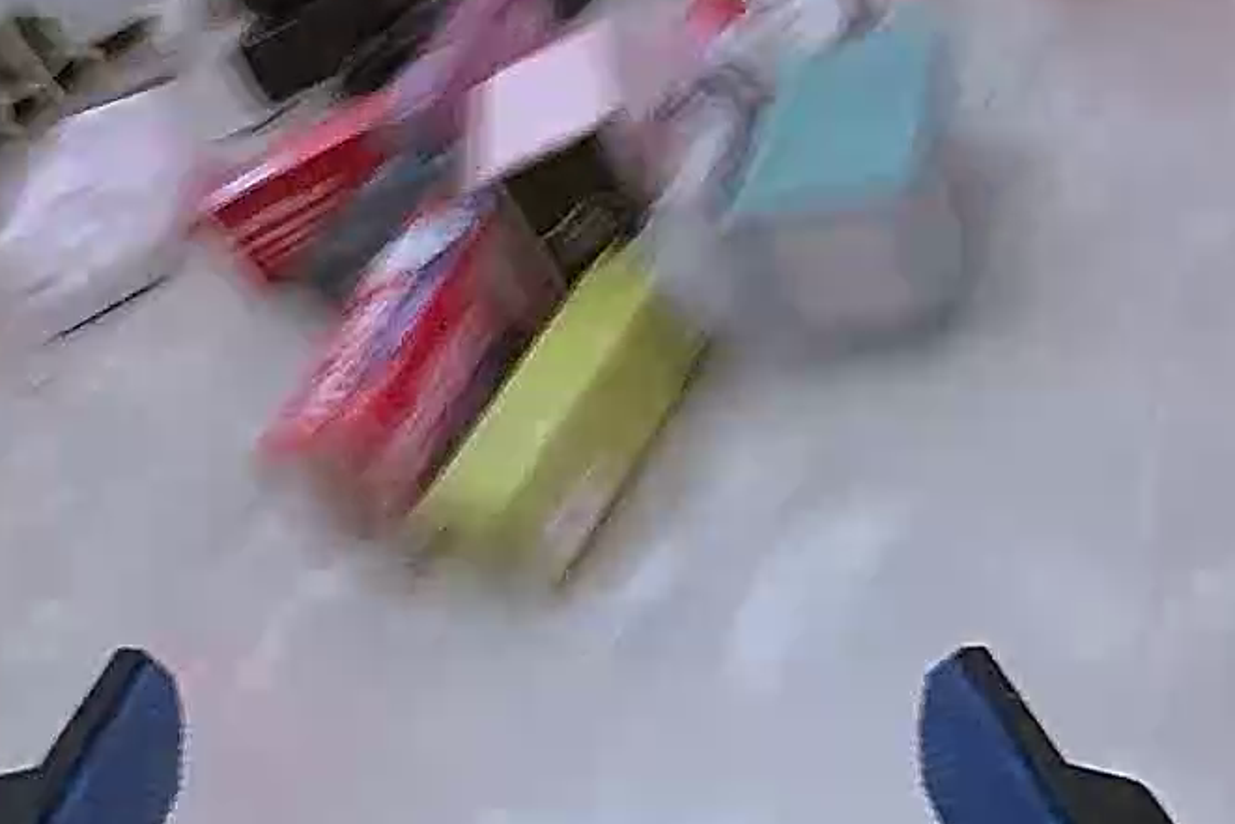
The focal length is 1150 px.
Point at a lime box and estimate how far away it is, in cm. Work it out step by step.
Position in the image: (563, 415)
Opposite edges: (475, 564), (665, 298)
Size in the image = √((665 − 475)² + (564 − 298)²) = 327 px
Real size ≈ 8.8 cm
Distance from the camera = focal length × real size / size in the image = 1150 × 8.8 / 327 = 30.9 cm
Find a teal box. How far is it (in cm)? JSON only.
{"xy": [847, 185], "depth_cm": 27.4}
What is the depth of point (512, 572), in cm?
28.8
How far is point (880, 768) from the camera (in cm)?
20.5
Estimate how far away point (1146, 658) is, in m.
0.194
